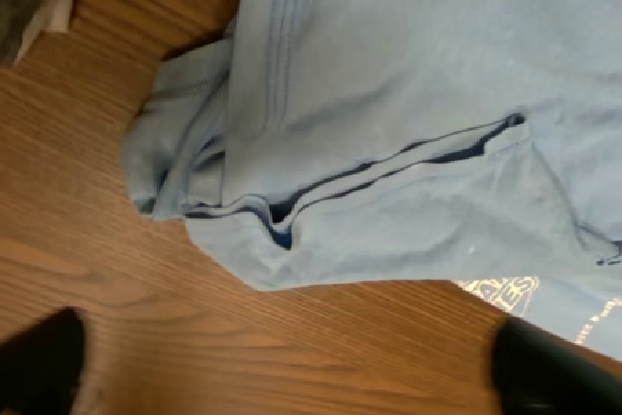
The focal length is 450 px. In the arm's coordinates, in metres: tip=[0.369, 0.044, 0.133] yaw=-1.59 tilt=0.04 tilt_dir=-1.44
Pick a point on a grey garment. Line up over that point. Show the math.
Grey garment: at (447, 119)
Going straight down, the gripper lands at: (279, 131)
Error right in the picture ≈ 0.078 m
Error up in the picture ≈ 0.005 m
Picture right, in the arm's axes = (cos(yaw), sin(yaw)) = (cos(-1.59), sin(-1.59)) = (-0.019, -1.000)
Picture up, in the arm's axes = (-sin(yaw), cos(yaw)) = (1.000, -0.019)
Move = error right × picture right + error up × picture up = 0.078 × (-0.019, -1.000) + 0.005 × (1.000, -0.019) = (0.004, -0.078) m
Target = tip + move = (0.369, 0.044) + (0.004, -0.078) = (0.373, -0.034) m
Distance to move = √(0.004² + (-0.078)²) = 0.078 m
Lined up to begin with (within 0.02 m)? 0.078 ≥ 0.02, so no
